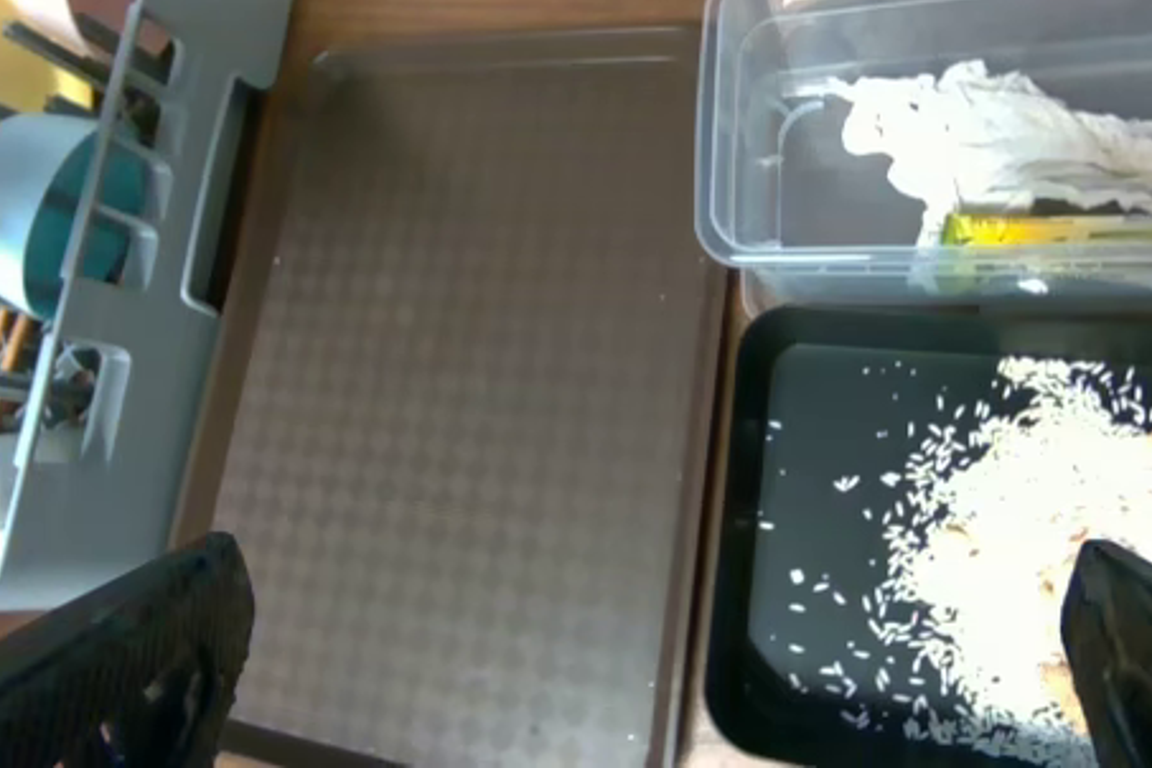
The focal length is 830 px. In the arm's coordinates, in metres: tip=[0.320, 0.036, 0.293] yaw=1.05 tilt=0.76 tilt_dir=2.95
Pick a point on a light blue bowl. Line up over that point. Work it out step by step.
Light blue bowl: at (34, 222)
Where the gripper would land: (842, 563)
Error right in the picture ≈ -0.366 m
Error up in the picture ≈ 0.154 m
Picture right, in the arm's axes = (cos(yaw), sin(yaw)) = (cos(1.05), sin(1.05)) = (0.498, 0.867)
Picture up, in the arm's axes = (-sin(yaw), cos(yaw)) = (-0.867, 0.498)
Move = error right × picture right + error up × picture up = -0.366 × (0.498, 0.867) + 0.154 × (-0.867, 0.498) = (-0.316, -0.241) m
Target = tip + move = (0.320, 0.036) + (-0.316, -0.241) = (0.004, -0.205) m
Length of the move = √((-0.316)² + (-0.241)²) = 0.397 m
Lined up before the move (within 0.02 m)? 0.397 ≥ 0.02, so no
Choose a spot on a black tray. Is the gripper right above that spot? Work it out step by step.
Black tray: at (820, 403)
Where the gripper would land: (842, 563)
Error right in the picture ≈ -0.006 m
Error up in the picture ≈ 0.073 m
Picture right, in the arm's axes = (cos(yaw), sin(yaw)) = (cos(1.05), sin(1.05)) = (0.498, 0.867)
Picture up, in the arm's axes = (-sin(yaw), cos(yaw)) = (-0.867, 0.498)
Move = error right × picture right + error up × picture up = -0.006 × (0.498, 0.867) + 0.073 × (-0.867, 0.498) = (-0.066, 0.031) m
Target = tip + move = (0.320, 0.036) + (-0.066, 0.031) = (0.254, 0.067) m
Length of the move = √((-0.066)² + 0.031²) = 0.073 m
Lined up (within 0.02 m)? 0.073 ≥ 0.02, so no
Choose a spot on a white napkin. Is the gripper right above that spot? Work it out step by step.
White napkin: at (1010, 133)
Where the gripper would land: (842, 563)
Error right in the picture ≈ 0.087 m
Error up in the picture ≈ 0.188 m
Picture right, in the arm's axes = (cos(yaw), sin(yaw)) = (cos(1.05), sin(1.05)) = (0.498, 0.867)
Picture up, in the arm's axes = (-sin(yaw), cos(yaw)) = (-0.867, 0.498)
Move = error right × picture right + error up × picture up = 0.087 × (0.498, 0.867) + 0.188 × (-0.867, 0.498) = (-0.120, 0.169) m
Target = tip + move = (0.320, 0.036) + (-0.120, 0.169) = (0.200, 0.205) m
Length of the move = √((-0.120)² + 0.169²) = 0.207 m
Lined up (within 0.02 m)? 0.207 ≥ 0.02, so no
